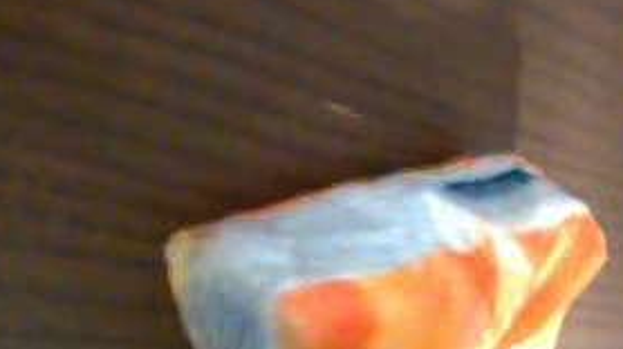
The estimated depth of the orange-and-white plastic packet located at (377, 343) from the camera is 7.7 cm.
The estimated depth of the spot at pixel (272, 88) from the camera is 8.9 cm.
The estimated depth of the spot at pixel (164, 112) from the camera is 8.4 cm.
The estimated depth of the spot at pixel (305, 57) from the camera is 9.0 cm.
